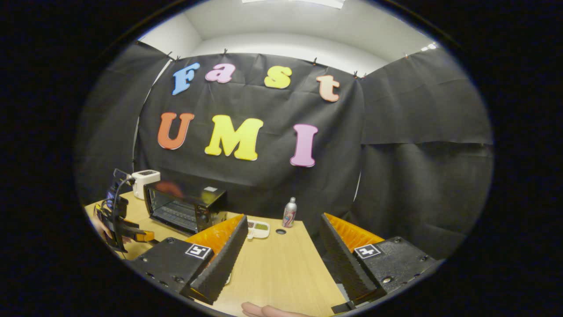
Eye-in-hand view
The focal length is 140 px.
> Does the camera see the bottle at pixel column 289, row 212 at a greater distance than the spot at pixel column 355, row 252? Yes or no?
yes
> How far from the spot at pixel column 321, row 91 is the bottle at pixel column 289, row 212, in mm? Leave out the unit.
946
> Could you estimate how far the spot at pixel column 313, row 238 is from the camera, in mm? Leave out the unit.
905
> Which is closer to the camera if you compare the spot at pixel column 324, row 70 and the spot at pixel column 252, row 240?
spot at pixel column 252, row 240
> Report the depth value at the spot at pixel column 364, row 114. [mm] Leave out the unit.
893
